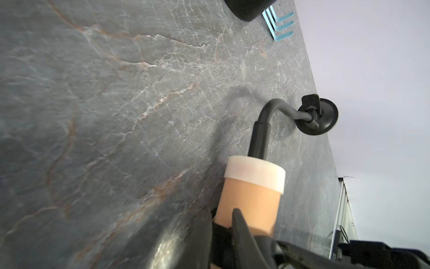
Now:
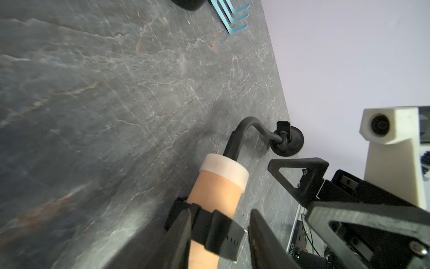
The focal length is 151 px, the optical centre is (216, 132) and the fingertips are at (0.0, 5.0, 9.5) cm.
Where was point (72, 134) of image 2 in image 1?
[180, 126]
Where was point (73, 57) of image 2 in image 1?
[178, 63]
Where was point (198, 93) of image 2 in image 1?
[255, 96]
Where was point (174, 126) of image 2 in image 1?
[240, 124]
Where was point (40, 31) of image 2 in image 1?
[161, 44]
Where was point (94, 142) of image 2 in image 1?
[192, 134]
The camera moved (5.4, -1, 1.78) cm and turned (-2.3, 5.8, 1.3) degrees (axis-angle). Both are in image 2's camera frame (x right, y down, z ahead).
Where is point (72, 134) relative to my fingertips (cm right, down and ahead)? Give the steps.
Match in image 1: (180, 126)
Lens distortion: small
Corrected for the turn = (180, 126) rotated by (2.3, -5.8, -1.3) degrees = (163, 121)
Disparity in x = 163 − 72 = 91 px
Pixels from centre = 163 − 216 = -53 px
Depth = (focal length × move right − pixels from centre × move ahead) / disparity = (151 × 5.4 − (-53) × 1.78) / 91 = (815.4 − (-94.34)) / 91 = 909.74 / 91 = 10.0 cm
Right of the camera = (x − centre x) × depth / focal length = (72 − 216) × 10.0 / 151 = -9.5 cm
Down from the camera = (y − centre y) × depth / focal length = (134 − 132) × 10.0 / 151 = 0.1 cm
From the fingertips = (right, down, depth) − fingertips = (-9.5, 0.1, 10.0) − (0.0, 5.0, 9.5) = (-9.5, -4.9, 0.5) cm
Would closing now pinch that exact spot? no
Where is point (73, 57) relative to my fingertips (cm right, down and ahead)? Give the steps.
Match in image 1: (178, 63)
Lens distortion: small
Corrected for the turn = (178, 63) rotated by (2.3, -5.8, -1.3) degrees = (159, 54)
Disparity in x = 159 − 73 = 86 px
Pixels from centre = 159 − 216 = -57 px
Depth = (focal length × move right − pixels from centre × move ahead) / disparity = (151 × 5.4 − (-57) × 1.78) / 86 = (815.4 − (-101.46)) / 86 = 916.86 / 86 = 10.7 cm
Right of the camera ≈ -10.2 cm
Down from the camera ≈ -5.0 cm
From the fingertips = (right, down, depth) − fingertips = (-10.2, -5.0, 10.7) − (0.0, 5.0, 9.5) = (-10.2, -10.0, 1.2) cm
Would closing now pinch that exact spot? no
